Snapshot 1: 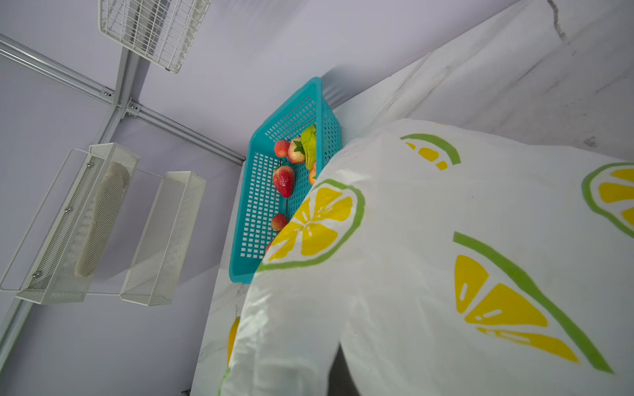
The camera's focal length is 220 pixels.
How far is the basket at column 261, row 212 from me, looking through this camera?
54.2 centimeters.
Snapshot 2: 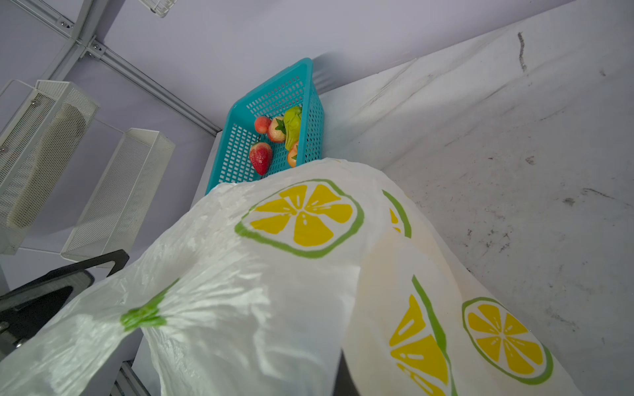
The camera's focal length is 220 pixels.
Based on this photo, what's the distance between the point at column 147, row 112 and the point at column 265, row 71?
42.0 centimeters.
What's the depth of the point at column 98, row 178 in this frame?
58.8 centimeters.
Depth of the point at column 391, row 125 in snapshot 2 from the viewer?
39.5 centimeters.
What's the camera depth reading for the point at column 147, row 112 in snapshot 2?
68.8 centimeters.
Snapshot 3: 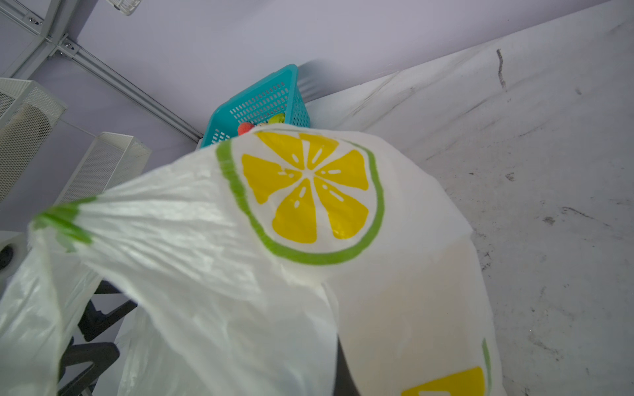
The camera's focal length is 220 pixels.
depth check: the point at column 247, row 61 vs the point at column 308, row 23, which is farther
The point at column 247, row 61.
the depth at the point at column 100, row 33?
51.7 centimeters.
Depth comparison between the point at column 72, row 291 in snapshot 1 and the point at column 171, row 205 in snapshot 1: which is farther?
The point at column 171, row 205 in snapshot 1.
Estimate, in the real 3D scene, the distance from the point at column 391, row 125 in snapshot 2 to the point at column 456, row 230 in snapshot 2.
19.7 centimeters.
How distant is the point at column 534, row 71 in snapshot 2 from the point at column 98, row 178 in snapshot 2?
92.0 centimeters.
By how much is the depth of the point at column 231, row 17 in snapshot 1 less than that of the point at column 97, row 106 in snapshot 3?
20.2 centimeters.
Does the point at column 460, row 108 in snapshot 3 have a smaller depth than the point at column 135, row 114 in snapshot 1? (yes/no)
Yes.
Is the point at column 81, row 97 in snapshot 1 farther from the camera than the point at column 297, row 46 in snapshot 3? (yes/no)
Yes.
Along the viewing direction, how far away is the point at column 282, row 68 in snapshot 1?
49.1 centimeters.
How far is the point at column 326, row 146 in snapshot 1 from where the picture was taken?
39.5 centimeters.
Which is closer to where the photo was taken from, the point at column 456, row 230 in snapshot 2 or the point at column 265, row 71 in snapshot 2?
The point at column 456, row 230 in snapshot 2.
